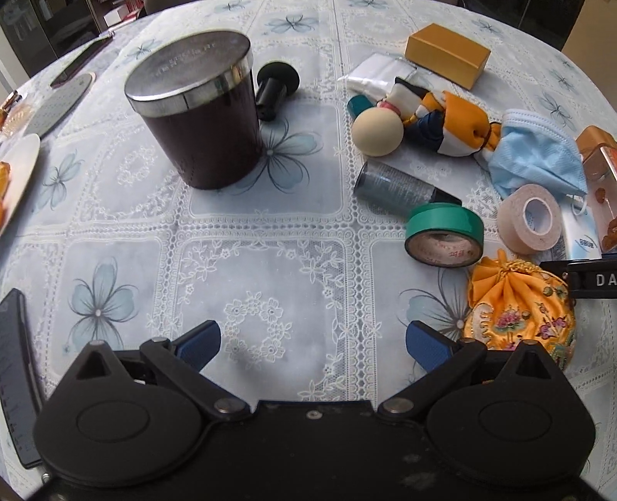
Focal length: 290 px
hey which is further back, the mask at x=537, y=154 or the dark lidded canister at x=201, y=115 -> mask
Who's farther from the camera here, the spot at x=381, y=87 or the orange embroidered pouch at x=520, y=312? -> spot at x=381, y=87
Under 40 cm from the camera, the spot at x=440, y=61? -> Yes.
